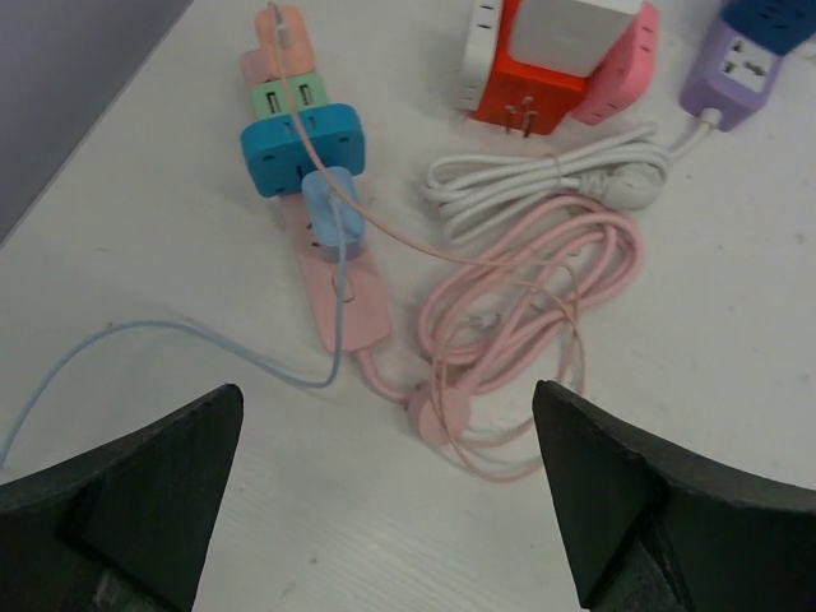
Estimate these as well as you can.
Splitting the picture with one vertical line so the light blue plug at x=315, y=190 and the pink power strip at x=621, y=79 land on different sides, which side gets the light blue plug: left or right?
left

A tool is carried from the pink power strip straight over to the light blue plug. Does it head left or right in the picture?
left

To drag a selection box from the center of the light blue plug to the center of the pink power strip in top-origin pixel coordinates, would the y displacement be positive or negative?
negative

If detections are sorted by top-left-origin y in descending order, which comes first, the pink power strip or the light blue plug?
the light blue plug

